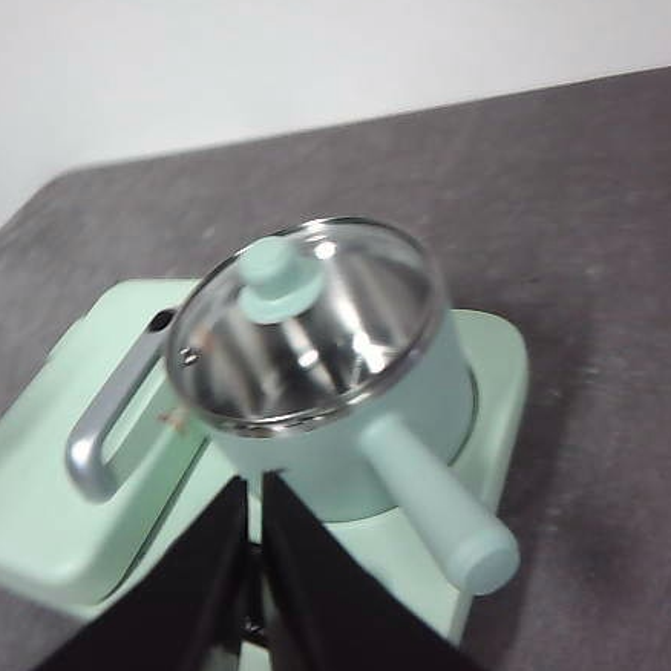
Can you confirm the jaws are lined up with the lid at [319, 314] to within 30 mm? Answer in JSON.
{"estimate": false}

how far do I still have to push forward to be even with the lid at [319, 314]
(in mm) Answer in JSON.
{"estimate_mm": 224}

